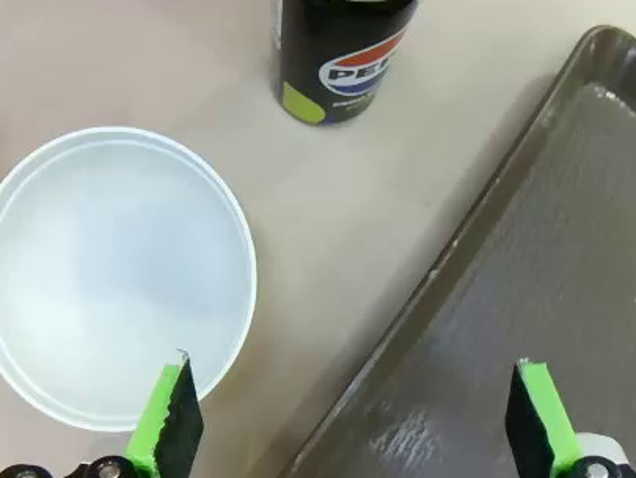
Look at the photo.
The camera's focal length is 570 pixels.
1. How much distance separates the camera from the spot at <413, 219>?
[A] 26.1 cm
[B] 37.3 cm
[A]
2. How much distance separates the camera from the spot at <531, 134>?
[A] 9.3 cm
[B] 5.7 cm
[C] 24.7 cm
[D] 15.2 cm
[C]
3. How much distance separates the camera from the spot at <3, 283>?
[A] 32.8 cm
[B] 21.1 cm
[B]
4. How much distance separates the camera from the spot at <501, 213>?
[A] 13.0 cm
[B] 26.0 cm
[B]
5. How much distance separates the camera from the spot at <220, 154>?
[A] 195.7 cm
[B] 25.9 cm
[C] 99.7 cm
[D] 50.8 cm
[B]
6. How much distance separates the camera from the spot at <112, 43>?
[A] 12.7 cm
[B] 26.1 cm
[B]
